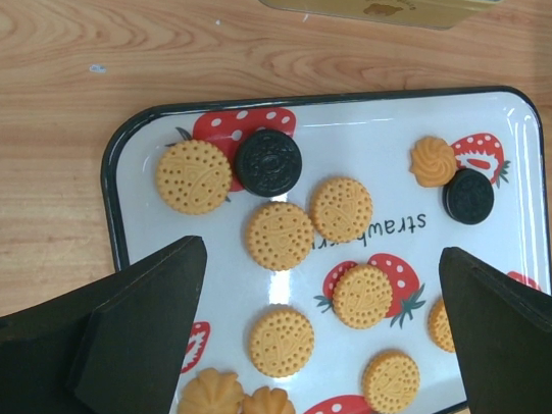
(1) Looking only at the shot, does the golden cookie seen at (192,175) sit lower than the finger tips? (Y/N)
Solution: N
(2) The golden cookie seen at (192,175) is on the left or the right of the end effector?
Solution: left
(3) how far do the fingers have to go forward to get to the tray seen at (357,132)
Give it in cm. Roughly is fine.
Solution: 17
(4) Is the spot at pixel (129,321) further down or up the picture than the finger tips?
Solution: down
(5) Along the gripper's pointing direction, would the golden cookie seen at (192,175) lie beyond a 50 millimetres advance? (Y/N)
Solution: Y
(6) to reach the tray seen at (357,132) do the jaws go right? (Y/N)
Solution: Y
